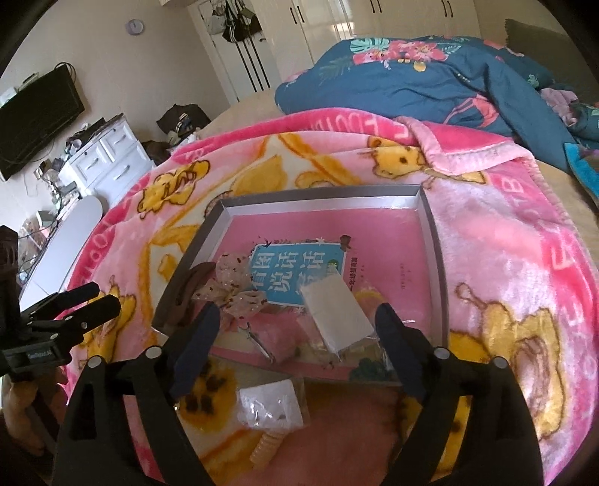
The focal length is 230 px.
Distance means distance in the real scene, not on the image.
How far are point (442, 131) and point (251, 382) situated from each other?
1.579 feet

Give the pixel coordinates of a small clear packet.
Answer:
(271,408)

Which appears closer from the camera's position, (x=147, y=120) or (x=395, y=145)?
(x=395, y=145)

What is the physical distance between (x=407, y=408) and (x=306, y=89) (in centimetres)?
65.7

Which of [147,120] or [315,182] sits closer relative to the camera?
[315,182]

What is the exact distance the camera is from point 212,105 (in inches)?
97.07

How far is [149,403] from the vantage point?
46 mm

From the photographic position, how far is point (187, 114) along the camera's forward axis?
1.709 m

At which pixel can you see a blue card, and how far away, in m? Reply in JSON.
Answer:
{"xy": [296, 277], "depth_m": 0.257}

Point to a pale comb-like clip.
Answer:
[267,449]

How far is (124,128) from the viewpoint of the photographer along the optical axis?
3.476 ft

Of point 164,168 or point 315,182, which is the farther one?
point 164,168

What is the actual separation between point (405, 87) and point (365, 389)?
0.497 m

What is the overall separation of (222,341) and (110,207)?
136.3 cm

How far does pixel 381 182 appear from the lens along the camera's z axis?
1.064ft

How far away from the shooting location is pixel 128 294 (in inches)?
12.67

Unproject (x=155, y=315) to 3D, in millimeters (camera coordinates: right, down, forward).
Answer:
(-171, 84, 230)

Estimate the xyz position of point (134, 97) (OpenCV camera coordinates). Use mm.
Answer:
(-1468, -1339, 1348)

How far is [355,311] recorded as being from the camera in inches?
7.19

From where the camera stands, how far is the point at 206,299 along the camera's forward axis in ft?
0.805

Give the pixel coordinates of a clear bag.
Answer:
(337,318)
